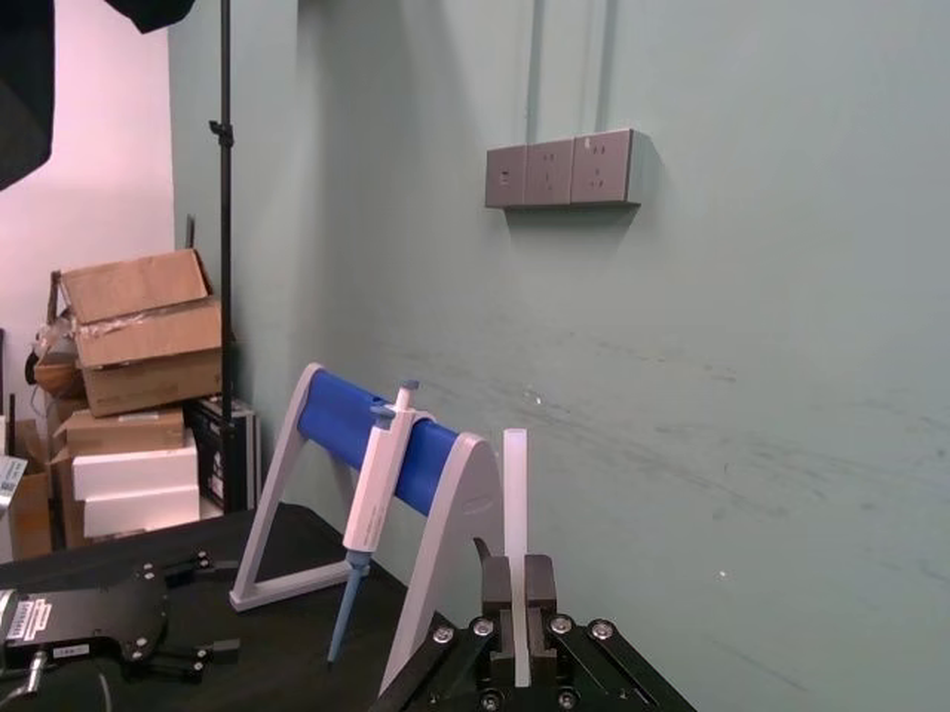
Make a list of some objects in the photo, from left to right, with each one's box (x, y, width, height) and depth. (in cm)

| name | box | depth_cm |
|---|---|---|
| brown cardboard box | [6, 420, 46, 141] | 179.2 |
| brown cardboard box | [48, 448, 43, 101] | 167.2 |
| brown cardboard box | [56, 408, 128, 49] | 158.8 |
| brown cardboard box | [61, 251, 160, 166] | 165.6 |
| white box | [73, 432, 124, 68] | 157.6 |
| white box | [85, 484, 115, 53] | 163.0 |
| grey wall socket | [485, 145, 43, 63] | 86.3 |
| grey wall socket | [524, 139, 50, 67] | 79.7 |
| grey wall socket | [571, 129, 72, 76] | 72.9 |

